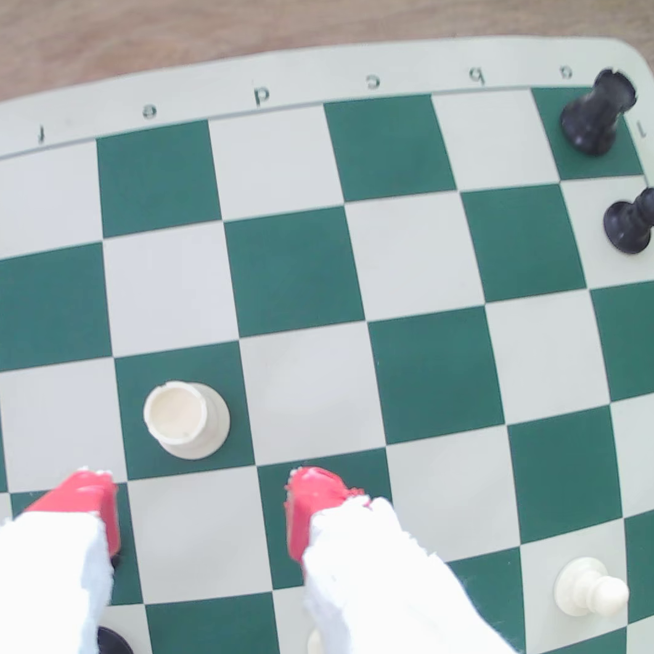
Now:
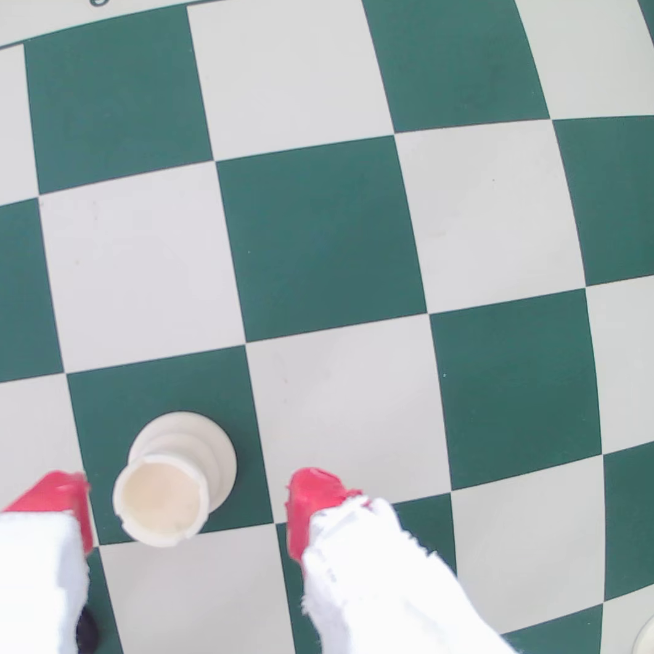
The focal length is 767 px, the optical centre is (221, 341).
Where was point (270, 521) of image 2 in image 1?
[252, 463]
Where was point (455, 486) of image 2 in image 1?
[388, 442]
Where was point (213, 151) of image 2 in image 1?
[222, 215]
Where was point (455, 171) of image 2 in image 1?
[387, 227]
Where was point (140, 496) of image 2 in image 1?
[160, 414]
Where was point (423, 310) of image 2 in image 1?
[363, 318]
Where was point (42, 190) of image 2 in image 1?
[105, 235]
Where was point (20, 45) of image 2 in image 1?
[94, 141]
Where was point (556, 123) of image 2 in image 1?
[463, 193]
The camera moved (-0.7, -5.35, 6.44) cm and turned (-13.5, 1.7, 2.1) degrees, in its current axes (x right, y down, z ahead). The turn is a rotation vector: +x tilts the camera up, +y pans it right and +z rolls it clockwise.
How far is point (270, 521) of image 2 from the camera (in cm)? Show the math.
Match in image 1: (252, 463)
Lens distortion: small
With the camera's turn undone = (252, 463) rotated by (13.5, -1.7, -2.1) degrees = (230, 280)
Disparity in y = 280 - 521 = -241 px
Pixels from centre = 280 - 341 = -61 px
Depth = (focal length * move down - pixels from centre * move ahead) / disparity = (767 * (-5.35) - (-61) * 6.44) / (-241) = (-4103.45 - (-392.84)) / (-241) = -3710.61 / (-241) = 15.4 cm
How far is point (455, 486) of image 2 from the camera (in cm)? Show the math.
Match in image 1: (388, 442)
Lens distortion: too large to triangulate
Estimated depth ~ 15.1 cm
